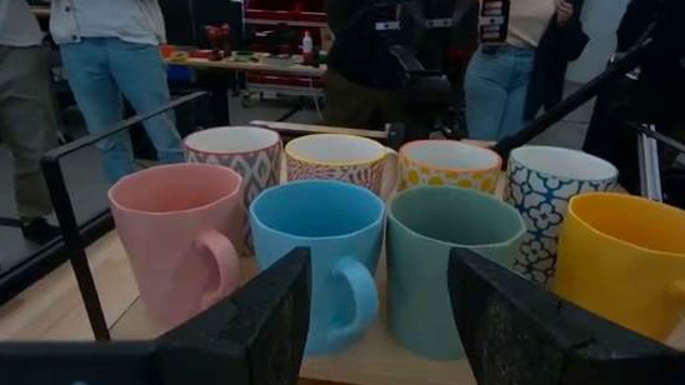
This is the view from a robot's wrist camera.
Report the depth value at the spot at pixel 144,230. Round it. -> about 26 cm
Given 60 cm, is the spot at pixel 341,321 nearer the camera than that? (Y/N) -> Y
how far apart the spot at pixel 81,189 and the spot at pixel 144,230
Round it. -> about 275 cm
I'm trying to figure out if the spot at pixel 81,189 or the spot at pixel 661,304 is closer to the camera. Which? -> the spot at pixel 661,304
